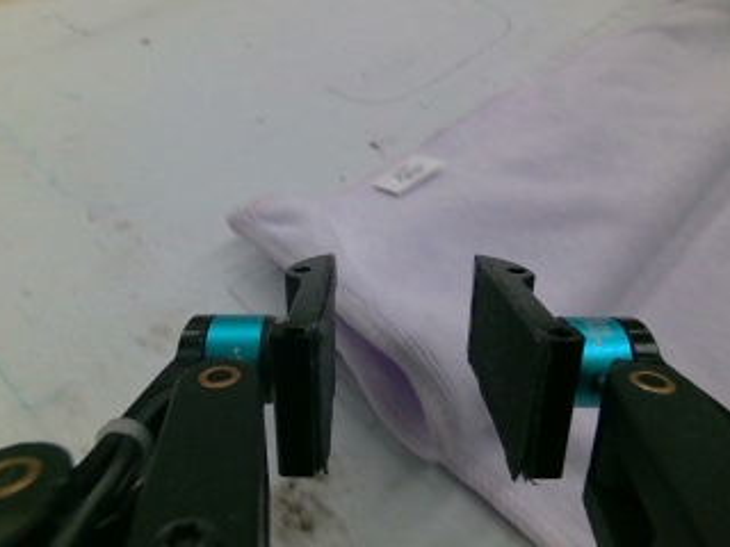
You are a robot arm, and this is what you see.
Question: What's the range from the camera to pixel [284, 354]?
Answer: The camera is 74 mm from pixel [284, 354].

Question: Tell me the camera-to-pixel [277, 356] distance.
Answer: It's roughly 74 mm from the lens.

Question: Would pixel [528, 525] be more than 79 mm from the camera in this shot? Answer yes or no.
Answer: yes

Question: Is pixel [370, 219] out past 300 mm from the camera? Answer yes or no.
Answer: no

